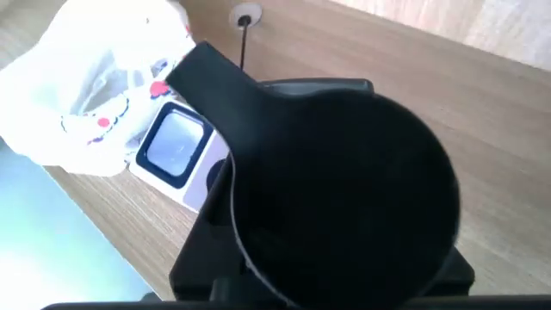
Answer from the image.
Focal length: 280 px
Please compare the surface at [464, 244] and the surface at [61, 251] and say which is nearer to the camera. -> the surface at [464, 244]
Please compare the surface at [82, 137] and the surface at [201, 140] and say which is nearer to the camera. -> the surface at [201, 140]
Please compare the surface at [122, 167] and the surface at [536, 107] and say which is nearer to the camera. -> the surface at [536, 107]
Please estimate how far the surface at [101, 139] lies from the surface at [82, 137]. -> 25 mm
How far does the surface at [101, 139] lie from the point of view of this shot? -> 365 mm
